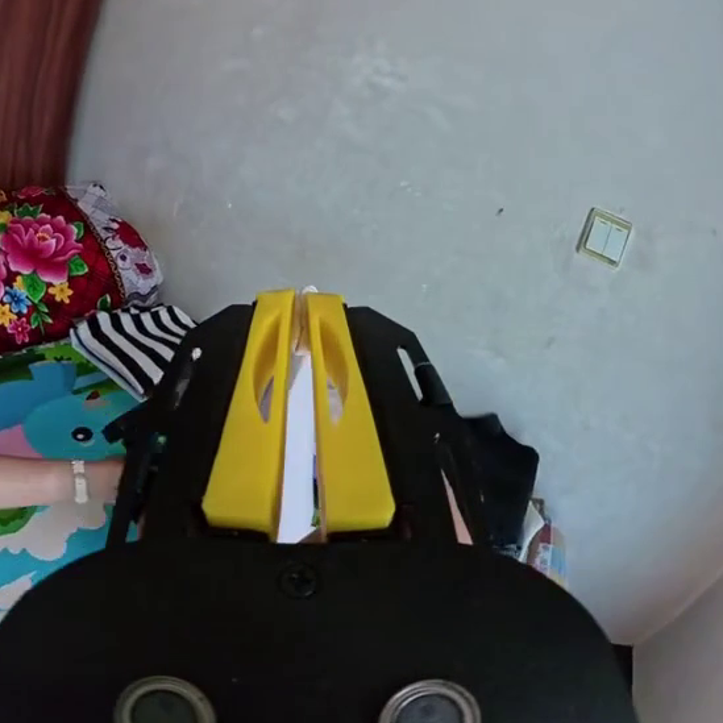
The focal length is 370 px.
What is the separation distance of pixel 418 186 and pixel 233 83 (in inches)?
27.60

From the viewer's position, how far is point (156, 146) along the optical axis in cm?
109.0

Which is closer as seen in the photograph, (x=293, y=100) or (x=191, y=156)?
(x=293, y=100)

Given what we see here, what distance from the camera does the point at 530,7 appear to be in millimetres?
614

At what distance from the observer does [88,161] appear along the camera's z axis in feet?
4.018

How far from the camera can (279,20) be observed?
796 millimetres

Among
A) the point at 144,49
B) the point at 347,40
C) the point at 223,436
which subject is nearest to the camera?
the point at 223,436

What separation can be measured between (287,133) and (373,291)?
21.02 inches

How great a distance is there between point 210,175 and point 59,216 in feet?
1.905

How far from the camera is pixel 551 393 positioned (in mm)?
964

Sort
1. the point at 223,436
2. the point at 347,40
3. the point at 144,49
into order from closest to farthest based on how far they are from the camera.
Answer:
1. the point at 223,436
2. the point at 347,40
3. the point at 144,49

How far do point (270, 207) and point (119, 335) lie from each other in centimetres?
60.9

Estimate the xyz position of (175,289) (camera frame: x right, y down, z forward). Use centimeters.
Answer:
(-70.7, -26.3, 127.5)

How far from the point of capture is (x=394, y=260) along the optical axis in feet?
3.197

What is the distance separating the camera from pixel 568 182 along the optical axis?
0.770 metres

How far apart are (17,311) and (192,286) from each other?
2.045ft

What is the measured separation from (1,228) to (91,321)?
49.6 centimetres

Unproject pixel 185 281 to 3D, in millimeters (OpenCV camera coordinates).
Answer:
(-655, -288, 1248)

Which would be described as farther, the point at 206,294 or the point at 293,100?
the point at 206,294

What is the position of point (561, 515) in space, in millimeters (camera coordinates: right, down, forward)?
(651, 509, 1081)

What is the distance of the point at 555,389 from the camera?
0.958 meters

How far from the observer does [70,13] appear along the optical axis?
2.555ft

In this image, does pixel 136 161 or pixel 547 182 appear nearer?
pixel 547 182
